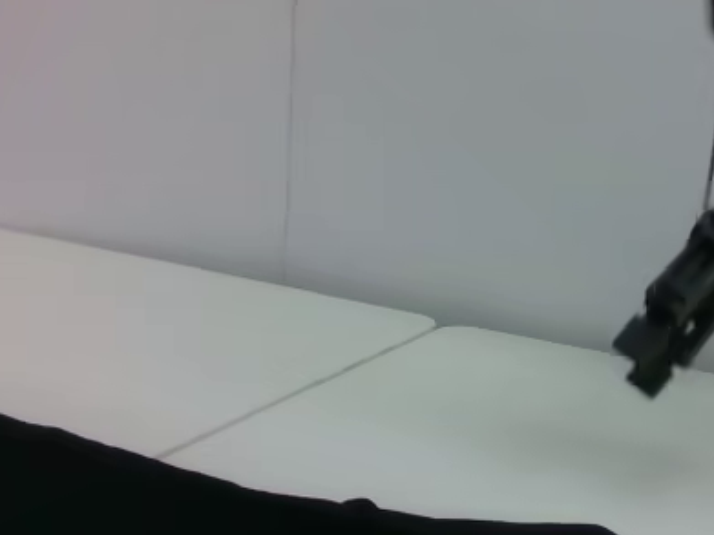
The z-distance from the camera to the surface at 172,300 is 93.2 cm.
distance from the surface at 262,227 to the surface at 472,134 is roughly 22.3 cm
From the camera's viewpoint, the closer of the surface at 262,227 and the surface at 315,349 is the surface at 315,349.
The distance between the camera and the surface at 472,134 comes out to 90.7 cm.
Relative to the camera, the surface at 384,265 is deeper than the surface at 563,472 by 35.3 cm.
